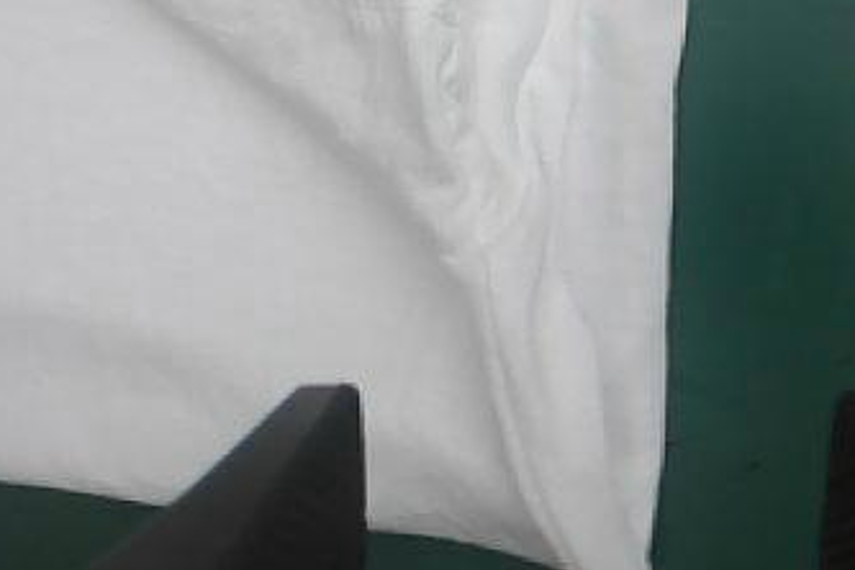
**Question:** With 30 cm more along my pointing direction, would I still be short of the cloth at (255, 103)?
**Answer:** No

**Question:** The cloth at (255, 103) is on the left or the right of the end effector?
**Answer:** left

